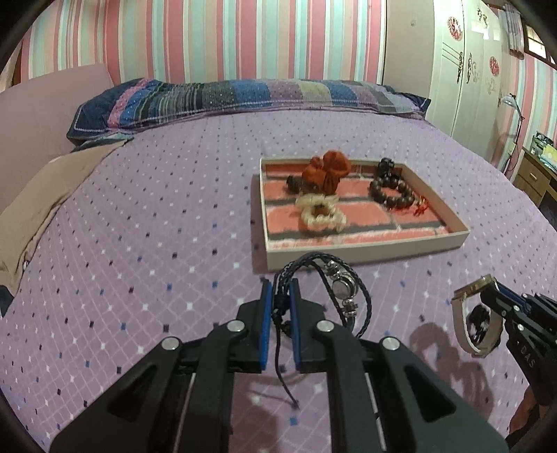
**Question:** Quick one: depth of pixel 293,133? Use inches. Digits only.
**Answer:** 24.0

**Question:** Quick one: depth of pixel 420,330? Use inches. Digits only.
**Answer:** 6.9

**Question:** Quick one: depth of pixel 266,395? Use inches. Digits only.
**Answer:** 5.5

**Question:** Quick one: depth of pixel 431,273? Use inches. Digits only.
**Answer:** 9.1

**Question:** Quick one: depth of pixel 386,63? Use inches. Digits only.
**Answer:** 50.7

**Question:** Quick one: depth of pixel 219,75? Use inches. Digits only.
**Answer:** 48.9

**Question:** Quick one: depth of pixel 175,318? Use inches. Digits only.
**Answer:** 7.4

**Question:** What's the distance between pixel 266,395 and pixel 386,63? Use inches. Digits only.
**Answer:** 86.3

